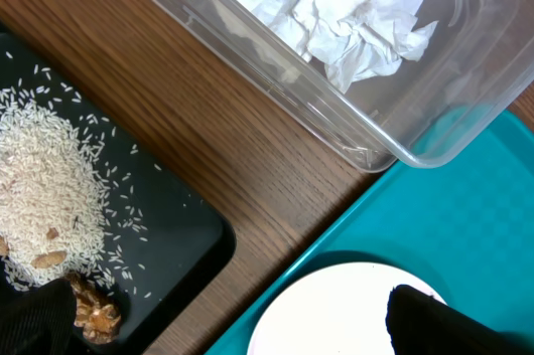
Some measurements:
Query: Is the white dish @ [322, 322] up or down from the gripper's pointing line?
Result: Down.
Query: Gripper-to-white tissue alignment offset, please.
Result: 3.4 inches to the right, 2.6 inches up.
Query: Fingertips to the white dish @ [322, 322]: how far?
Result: 9.1 inches.
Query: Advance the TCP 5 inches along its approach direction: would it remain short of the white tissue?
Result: Yes.
